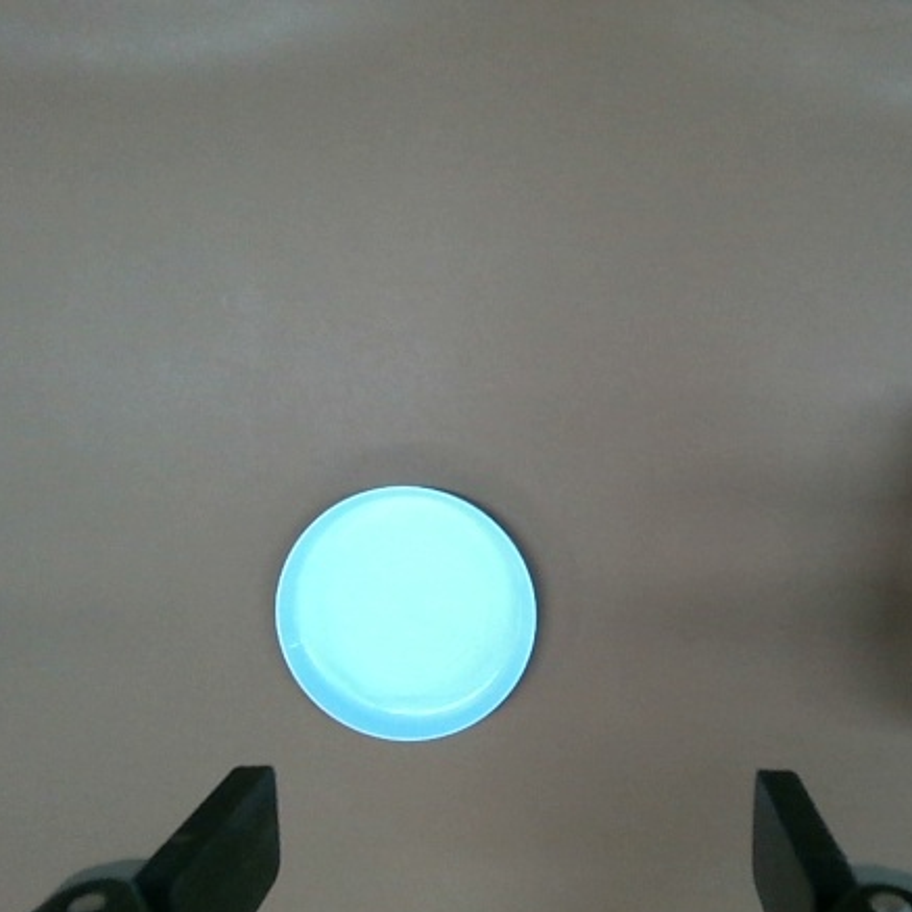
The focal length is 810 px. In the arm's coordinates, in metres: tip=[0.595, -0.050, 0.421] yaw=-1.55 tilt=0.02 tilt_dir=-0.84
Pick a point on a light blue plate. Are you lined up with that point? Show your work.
Light blue plate: pixel (403, 593)
Spot straight below the gripper: (543, 552)
Offset right in the picture ~ -0.103 m
Offset up in the picture ~ -0.028 m
Picture right, in the arm's axes = (cos(yaw), sin(yaw)) = (cos(-1.55), sin(-1.55)) = (0.021, -1.000)
Picture up, in the arm's axes = (-sin(yaw), cos(yaw)) = (1.000, 0.021)
Move = offset right * picture right + offset up * picture up = -0.103 * (0.021, -1.000) + (-0.028) * (1.000, 0.021) = (-0.030, 0.102) m
Target = tip + move = (0.595, -0.050) + (-0.030, 0.102) = (0.565, 0.052) m
Length of the move = sqrt((-0.030)**2 + 0.102**2) = 0.106 m
Lined up (within 0.02 m)? 0.106 >= 0.02, so no
